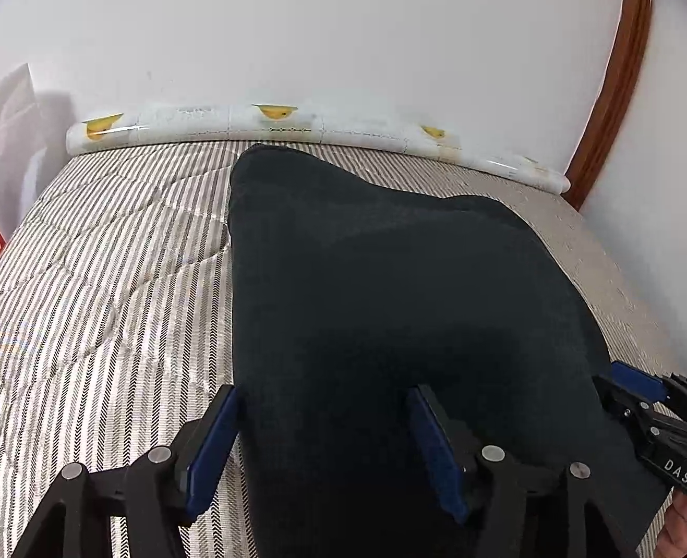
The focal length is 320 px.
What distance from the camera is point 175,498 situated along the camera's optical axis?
0.178 feet

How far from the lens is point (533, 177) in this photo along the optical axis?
21.60 inches

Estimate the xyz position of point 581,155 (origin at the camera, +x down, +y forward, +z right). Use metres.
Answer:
(-0.304, 0.565, 0.561)

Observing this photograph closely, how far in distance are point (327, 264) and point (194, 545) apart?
161mm

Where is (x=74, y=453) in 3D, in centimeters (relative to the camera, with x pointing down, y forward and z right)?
(8.7, 10.4, -13.9)

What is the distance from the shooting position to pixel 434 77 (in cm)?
43.0

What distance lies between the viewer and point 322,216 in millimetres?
217

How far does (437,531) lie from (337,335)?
10.0 cm

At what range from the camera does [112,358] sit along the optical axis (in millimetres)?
149

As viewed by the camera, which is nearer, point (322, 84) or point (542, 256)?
point (542, 256)

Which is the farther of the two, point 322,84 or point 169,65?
point 322,84

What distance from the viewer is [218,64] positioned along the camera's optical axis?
13.23 inches

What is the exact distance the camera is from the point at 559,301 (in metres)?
0.189

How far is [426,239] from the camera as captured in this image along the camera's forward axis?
0.680 feet

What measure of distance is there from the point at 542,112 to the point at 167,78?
0.660 m

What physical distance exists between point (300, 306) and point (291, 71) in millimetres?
371

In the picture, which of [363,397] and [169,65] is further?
[169,65]

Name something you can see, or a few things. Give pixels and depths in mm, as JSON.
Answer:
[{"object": "striped mattress", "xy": [84, 301], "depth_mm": 170}, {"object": "dark navy garment", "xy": [381, 301], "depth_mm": 167}, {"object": "rolled patterned sheet", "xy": [308, 124], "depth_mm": 401}]
